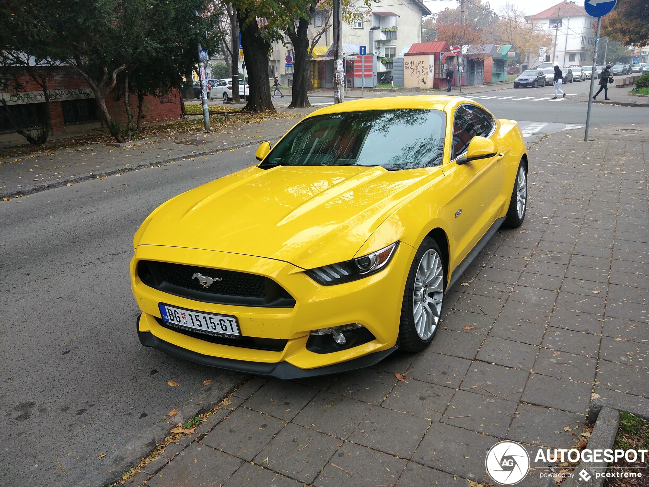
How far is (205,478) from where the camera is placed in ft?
8.10

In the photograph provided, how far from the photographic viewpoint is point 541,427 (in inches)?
106

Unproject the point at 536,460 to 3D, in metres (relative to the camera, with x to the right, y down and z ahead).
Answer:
(1.02, 1.05, 2.47)

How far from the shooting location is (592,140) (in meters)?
12.9

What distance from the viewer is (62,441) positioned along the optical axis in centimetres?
280

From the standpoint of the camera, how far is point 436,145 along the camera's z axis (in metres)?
4.09

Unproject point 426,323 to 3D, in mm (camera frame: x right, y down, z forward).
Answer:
(679, 530, 3420)

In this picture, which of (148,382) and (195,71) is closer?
(148,382)

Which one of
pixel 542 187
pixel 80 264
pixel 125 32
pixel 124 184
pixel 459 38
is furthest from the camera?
pixel 459 38

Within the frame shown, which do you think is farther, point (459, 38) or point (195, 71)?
point (459, 38)

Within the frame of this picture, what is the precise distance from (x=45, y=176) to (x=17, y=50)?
13.1 feet

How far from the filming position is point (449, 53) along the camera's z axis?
45.0m

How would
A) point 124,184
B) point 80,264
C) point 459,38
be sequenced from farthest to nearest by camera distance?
point 459,38, point 124,184, point 80,264

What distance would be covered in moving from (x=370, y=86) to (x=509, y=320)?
45.4 m

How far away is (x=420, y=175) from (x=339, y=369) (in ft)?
5.19

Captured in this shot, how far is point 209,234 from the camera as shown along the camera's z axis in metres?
3.10

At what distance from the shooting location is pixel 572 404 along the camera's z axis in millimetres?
2861

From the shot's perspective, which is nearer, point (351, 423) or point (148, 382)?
point (351, 423)

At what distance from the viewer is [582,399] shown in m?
2.90

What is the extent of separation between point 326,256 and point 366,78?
46.4m

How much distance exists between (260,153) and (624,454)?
144 inches

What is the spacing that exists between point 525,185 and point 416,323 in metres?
3.70

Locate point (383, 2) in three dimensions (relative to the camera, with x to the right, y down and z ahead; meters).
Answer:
(6.48, -26.62, 56.75)
